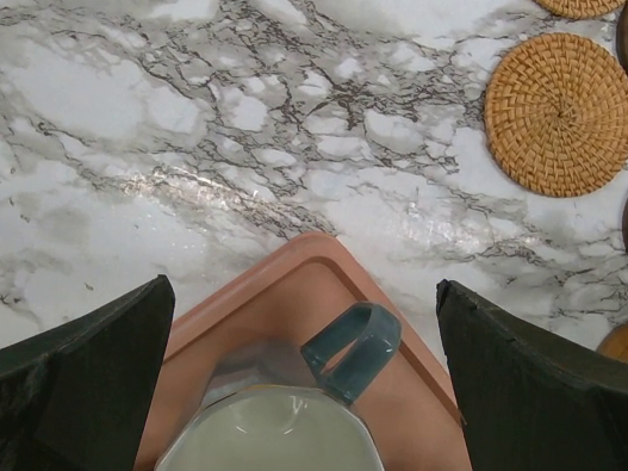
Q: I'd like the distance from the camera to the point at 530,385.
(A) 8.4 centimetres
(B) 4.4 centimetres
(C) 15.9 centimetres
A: A
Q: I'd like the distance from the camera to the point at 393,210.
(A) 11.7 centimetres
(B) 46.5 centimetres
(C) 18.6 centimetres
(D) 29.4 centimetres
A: D
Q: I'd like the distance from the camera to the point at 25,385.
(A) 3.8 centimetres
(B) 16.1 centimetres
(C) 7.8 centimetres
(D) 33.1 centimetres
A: C
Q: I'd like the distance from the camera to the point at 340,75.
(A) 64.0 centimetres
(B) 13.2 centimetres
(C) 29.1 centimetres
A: C
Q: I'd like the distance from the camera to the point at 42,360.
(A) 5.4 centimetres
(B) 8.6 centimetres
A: B
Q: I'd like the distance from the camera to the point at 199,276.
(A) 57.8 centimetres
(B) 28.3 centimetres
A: B
